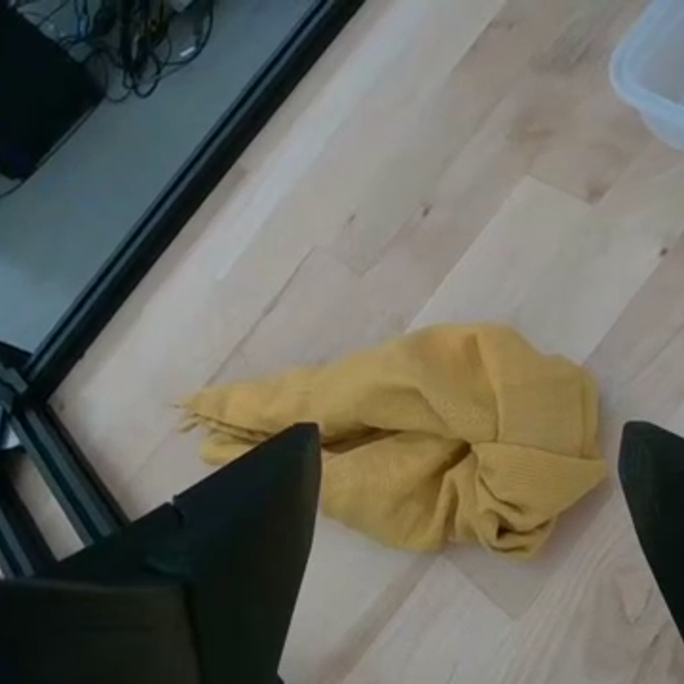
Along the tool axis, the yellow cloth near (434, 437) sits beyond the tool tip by 14.0 centimeters.
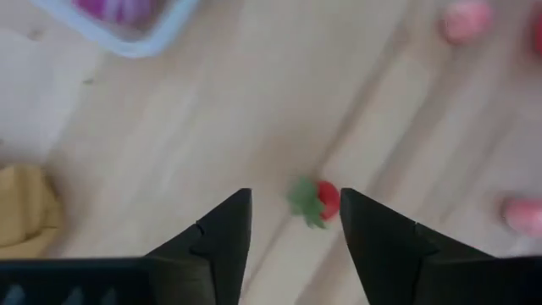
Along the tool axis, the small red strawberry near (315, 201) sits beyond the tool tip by 9.8 centimeters.
